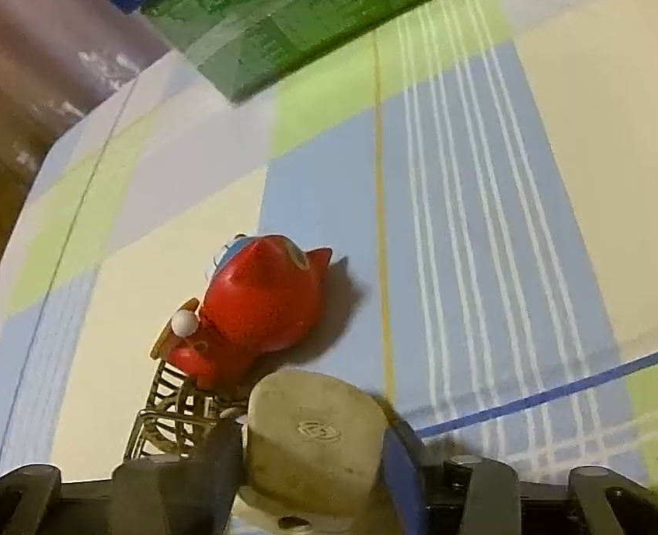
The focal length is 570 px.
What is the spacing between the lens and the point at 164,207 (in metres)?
0.368

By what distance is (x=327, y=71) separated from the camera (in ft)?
1.114

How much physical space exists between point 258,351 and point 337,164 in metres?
0.108

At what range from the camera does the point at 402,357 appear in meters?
0.198

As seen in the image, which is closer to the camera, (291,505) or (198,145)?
(291,505)

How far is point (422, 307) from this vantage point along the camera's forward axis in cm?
20.6

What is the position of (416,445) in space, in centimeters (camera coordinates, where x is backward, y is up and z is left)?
(-11.8, -3.7, -1.9)

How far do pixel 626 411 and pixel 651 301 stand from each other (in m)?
0.035

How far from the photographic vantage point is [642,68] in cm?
20.0

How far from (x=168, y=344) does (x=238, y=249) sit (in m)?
0.047

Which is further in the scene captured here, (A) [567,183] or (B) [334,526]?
(A) [567,183]

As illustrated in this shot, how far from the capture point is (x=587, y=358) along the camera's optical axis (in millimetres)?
158

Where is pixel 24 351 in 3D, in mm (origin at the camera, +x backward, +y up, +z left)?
(-390, -61, 227)

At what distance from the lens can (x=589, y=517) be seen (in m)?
0.073

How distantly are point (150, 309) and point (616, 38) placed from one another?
27.3 centimetres

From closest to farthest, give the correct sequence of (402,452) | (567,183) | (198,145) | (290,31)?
1. (402,452)
2. (567,183)
3. (290,31)
4. (198,145)

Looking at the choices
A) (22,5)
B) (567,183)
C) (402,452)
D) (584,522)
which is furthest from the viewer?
(22,5)

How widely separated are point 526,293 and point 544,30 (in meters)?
0.141

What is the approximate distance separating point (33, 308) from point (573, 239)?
0.397 meters

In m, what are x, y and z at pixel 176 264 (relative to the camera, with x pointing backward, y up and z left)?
(-0.321, 0.002, 0.086)

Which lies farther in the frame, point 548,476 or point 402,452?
point 548,476

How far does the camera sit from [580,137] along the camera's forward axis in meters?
0.203

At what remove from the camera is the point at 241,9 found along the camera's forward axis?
0.324 meters
